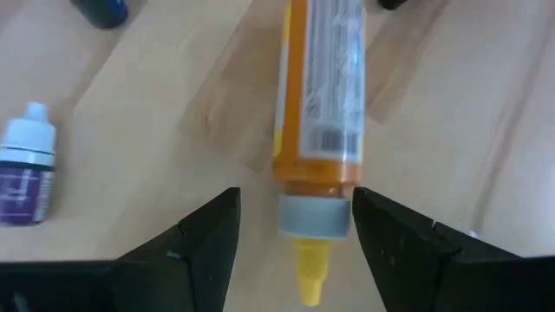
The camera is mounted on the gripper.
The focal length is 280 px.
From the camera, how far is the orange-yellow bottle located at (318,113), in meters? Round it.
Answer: ~0.10m
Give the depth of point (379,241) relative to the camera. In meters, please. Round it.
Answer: ~0.09m
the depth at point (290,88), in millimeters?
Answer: ~101mm
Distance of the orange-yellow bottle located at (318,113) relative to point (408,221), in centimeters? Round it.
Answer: ~5cm
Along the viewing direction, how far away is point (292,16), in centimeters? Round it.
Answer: ~11cm
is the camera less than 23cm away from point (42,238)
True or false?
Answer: true
